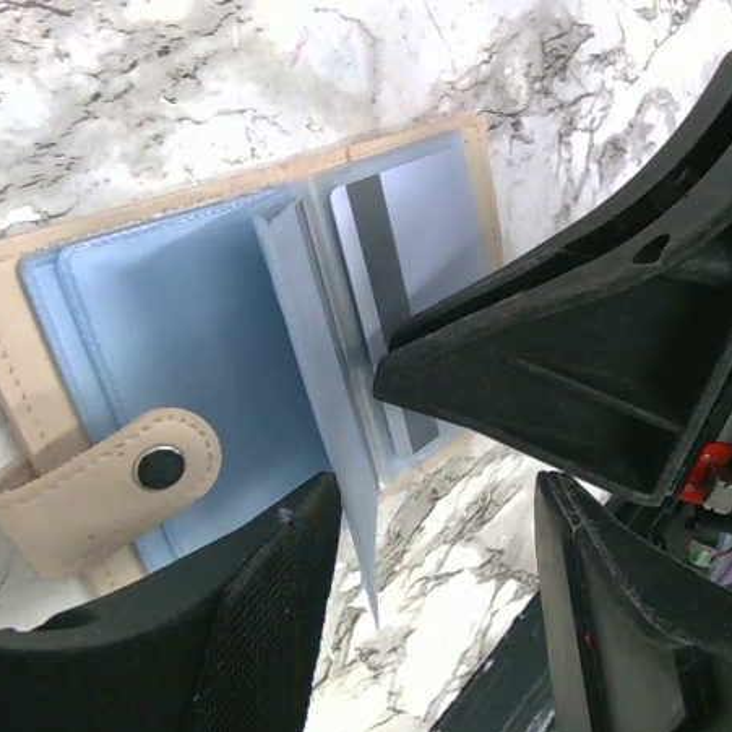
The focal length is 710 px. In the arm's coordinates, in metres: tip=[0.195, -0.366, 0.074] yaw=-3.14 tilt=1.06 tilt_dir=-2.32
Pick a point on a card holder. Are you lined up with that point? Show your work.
Card holder: pixel (85, 309)
Where the gripper would land if it went straight down: (271, 443)
Gap right in the image ≈ -0.043 m
Gap up in the image ≈ 0.037 m
Image right, in the arm's axes = (cos(yaw), sin(yaw)) = (cos(-3.14), sin(-3.14)) = (-1.000, -0.002)
Image up, in the arm's axes = (-sin(yaw), cos(yaw)) = (0.002, -1.000)
Move = gap right · image right + gap up · image up = -0.043 · (-1.000, -0.002) + 0.037 · (0.002, -1.000) = (0.043, -0.037) m
Goal = tip + move = (0.195, -0.366) + (0.043, -0.037) = (0.238, -0.403) m
Distance to move = √(0.043² + (-0.037)²) = 0.057 m
Lined up (within 0.02 m)? 0.057 ≥ 0.02, so no
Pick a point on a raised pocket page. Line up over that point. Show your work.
Raised pocket page: pixel (312, 390)
Where the gripper would land if it went straight down: (271, 443)
Gap right in the image ≈ 0.005 m
Gap up in the image ≈ 0.015 m
Image right, in the arm's axes = (cos(yaw), sin(yaw)) = (cos(-3.14), sin(-3.14)) = (-1.000, -0.002)
Image up, in the arm's axes = (-sin(yaw), cos(yaw)) = (0.002, -1.000)
Move = gap right · image right + gap up · image up = 0.005 · (-1.000, -0.002) + 0.015 · (0.002, -1.000) = (-0.005, -0.015) m
Goal = tip + move = (0.195, -0.366) + (-0.005, -0.015) = (0.190, -0.381) m
Distance to move = √((-0.005)² + (-0.015)²) = 0.016 m
Lined up before the move (within 0.02 m)? 0.016 < 0.02, so yes
